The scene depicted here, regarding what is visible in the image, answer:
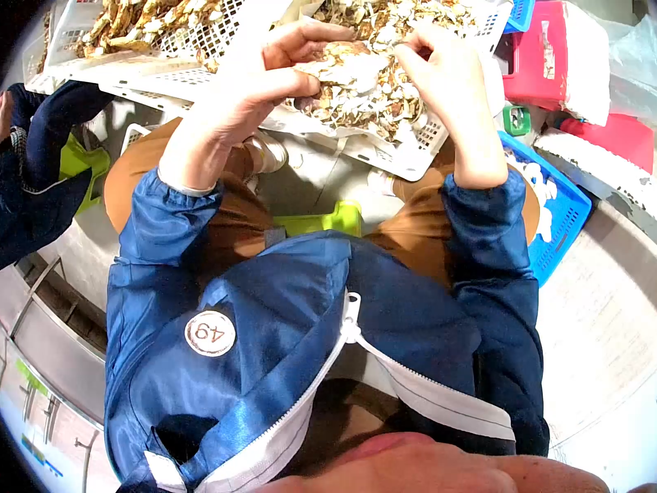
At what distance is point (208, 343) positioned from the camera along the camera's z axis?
0.417 feet

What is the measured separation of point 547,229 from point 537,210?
53.7 cm

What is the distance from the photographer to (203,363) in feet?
0.389

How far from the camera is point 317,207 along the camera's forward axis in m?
0.832

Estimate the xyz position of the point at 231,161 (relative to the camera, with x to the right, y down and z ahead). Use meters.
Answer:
(-0.191, -0.165, 0.448)

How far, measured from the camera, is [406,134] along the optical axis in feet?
1.507

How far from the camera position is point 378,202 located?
812 mm

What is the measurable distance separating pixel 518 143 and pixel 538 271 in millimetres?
589

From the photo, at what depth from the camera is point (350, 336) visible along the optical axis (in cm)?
12.4

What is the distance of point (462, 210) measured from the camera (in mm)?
234

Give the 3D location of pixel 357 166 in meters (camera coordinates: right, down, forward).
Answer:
(0.085, -0.246, 0.749)

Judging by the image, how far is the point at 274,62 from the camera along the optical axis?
0.552 ft

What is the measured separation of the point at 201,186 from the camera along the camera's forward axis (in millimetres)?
224

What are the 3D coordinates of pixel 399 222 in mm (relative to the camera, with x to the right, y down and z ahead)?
(122, -42, 425)

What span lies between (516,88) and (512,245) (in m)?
0.695
